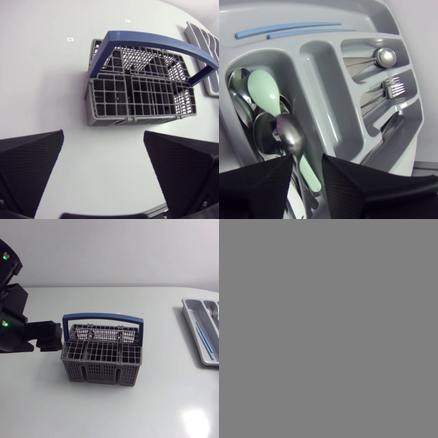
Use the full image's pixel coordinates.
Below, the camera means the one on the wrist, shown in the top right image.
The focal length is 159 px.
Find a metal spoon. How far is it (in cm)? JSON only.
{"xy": [284, 135], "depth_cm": 13.2}
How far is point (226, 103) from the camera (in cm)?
10.1
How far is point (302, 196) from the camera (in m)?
0.157
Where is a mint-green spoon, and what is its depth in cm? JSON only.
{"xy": [267, 90], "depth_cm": 13.0}
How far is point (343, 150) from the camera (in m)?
0.177
